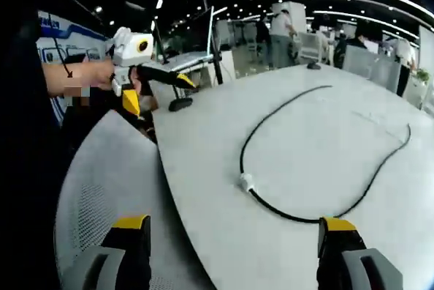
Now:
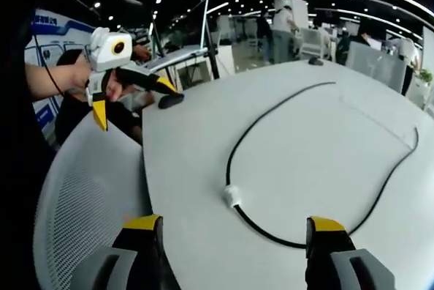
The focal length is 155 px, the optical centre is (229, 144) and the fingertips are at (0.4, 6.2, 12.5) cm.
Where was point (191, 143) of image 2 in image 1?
[205, 140]
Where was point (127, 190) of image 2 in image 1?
[146, 184]
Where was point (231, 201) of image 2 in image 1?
[246, 187]
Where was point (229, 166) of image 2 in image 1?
[241, 158]
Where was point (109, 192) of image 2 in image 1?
[129, 189]
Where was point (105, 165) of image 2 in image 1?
[124, 161]
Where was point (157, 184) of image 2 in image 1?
[176, 176]
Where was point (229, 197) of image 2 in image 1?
[244, 183]
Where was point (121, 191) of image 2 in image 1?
[141, 185]
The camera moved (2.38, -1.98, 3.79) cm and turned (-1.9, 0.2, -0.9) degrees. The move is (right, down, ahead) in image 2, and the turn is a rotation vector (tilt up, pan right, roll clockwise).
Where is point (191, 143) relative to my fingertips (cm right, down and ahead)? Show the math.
Same point in image 1: (205, 140)
Lens distortion: small
Corrected for the turn = (205, 140) rotated by (1.9, -0.2, 0.9) degrees = (205, 134)
Disparity in x = 205 - 191 = 14 px
Pixels from centre = 205 - 229 = -24 px
Depth = (focal length * move right - pixels from centre * move ahead) / disparity = (155 * 2.38 - (-24) * 3.79) / 14 = (368.9 - (-90.96)) / 14 = 459.86 / 14 = 32.8 cm
Right of the camera ~ -8.1 cm
Down from the camera ~ 0.0 cm
From the fingertips = (right, down, depth) - fingertips = (-8.1, 0.0, 32.8) - (0.4, 6.2, 12.5) = (-8.5, -6.2, 20.3) cm
Would closing now pinch that exact spot? no
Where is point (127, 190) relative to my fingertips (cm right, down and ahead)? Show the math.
Same point in image 1: (146, 184)
Lens distortion: too large to triangulate
Depth ~ 24.1 cm
Right of the camera ~ -19.5 cm
Down from the camera ~ 8.8 cm
From the fingertips = (right, down, depth) - fingertips = (-19.5, 8.8, 24.1) - (0.4, 6.2, 12.5) = (-19.9, 2.6, 11.6) cm
Would closing now pinch that exact spot? no
